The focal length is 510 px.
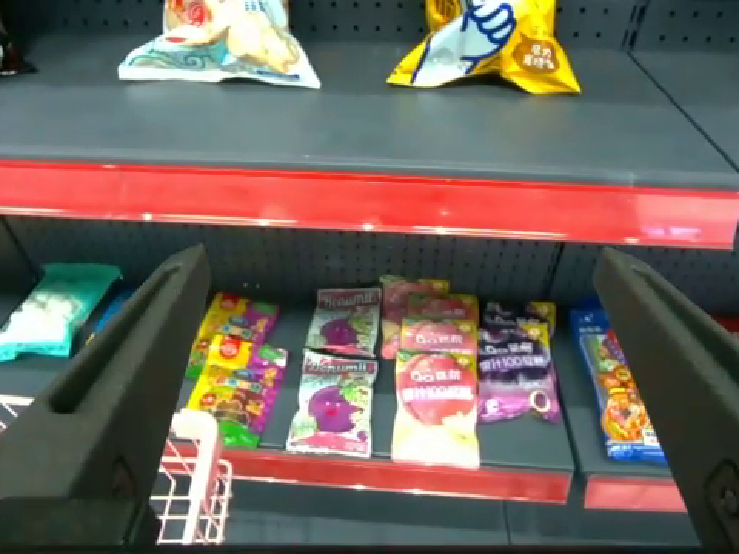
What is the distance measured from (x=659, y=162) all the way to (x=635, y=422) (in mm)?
411

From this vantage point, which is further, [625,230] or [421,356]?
[421,356]

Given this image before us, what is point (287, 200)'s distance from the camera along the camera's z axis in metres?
0.353

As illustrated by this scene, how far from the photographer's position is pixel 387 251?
783 mm

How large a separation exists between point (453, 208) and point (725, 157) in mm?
213

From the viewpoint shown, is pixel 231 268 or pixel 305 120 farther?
pixel 231 268

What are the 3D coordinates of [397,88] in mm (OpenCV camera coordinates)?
(26, -176, 471)

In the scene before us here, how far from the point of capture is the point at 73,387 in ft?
0.276

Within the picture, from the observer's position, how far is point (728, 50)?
558 mm

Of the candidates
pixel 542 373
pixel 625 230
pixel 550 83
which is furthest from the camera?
pixel 542 373

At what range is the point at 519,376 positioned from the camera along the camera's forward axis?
2.286 ft

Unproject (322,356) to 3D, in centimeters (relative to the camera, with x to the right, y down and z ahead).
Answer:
(-6.8, 11.4, 71.5)

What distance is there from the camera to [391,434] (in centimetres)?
64.2

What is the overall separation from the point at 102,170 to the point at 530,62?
1.196 ft

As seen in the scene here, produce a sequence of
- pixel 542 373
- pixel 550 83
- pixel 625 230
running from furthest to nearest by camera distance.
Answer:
pixel 542 373 → pixel 550 83 → pixel 625 230

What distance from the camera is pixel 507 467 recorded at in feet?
2.042

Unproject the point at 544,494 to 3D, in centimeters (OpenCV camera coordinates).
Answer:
(22.3, 27.9, 63.7)

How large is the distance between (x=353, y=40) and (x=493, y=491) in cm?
57.9

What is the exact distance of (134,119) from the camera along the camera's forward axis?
410 millimetres

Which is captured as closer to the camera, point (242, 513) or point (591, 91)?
point (591, 91)

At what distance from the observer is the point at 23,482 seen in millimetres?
67

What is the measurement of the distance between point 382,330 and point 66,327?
1.541ft

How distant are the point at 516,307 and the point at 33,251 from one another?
0.808 m
